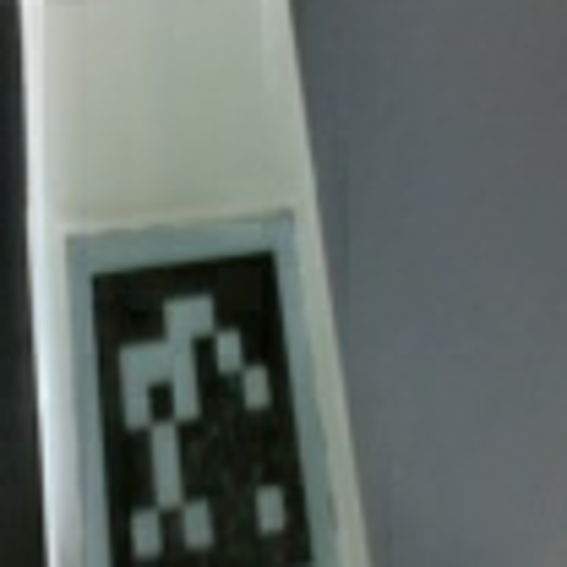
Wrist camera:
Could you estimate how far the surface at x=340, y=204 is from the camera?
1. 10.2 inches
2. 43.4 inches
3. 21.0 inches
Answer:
1
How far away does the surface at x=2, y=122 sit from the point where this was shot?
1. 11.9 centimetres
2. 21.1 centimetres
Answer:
2
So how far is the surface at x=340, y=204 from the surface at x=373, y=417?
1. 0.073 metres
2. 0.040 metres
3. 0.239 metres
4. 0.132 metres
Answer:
1
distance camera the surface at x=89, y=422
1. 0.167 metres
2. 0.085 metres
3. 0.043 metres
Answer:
2
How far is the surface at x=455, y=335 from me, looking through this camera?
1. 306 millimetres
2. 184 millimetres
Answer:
1
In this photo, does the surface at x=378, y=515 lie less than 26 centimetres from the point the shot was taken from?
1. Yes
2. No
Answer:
2
